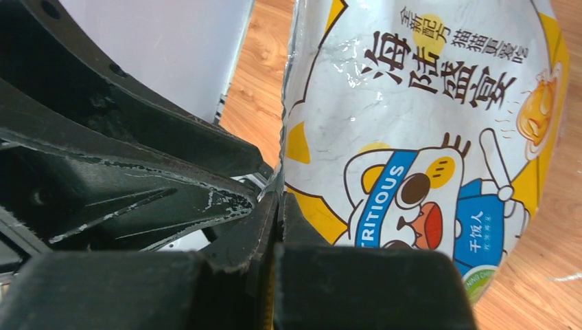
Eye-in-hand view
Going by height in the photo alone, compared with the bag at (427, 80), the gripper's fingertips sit lower.
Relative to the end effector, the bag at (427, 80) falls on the right.
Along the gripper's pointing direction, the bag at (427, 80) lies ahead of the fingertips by 6.6 cm.
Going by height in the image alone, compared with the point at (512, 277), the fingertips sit higher.
